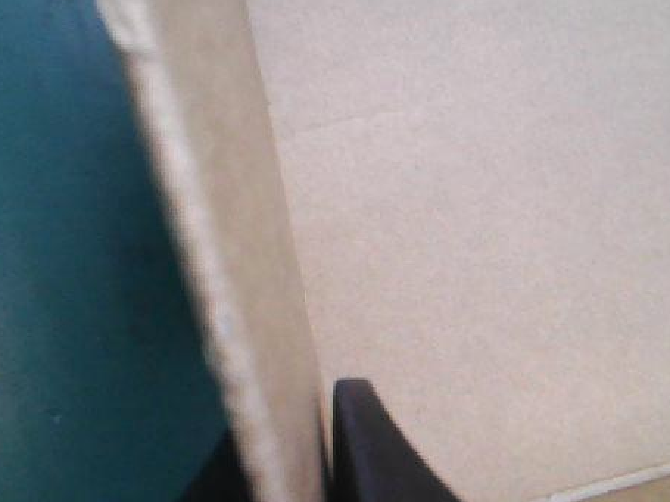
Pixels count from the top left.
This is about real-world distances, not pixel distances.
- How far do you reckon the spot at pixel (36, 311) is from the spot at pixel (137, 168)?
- Around 1.5 inches, point to point.
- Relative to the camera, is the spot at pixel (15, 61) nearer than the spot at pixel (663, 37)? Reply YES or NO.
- YES
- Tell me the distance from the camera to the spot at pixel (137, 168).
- That's 6.1 inches.
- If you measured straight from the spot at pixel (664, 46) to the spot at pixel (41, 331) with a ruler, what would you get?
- Around 6.0 inches.
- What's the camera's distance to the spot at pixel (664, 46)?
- Approximately 6.6 inches.
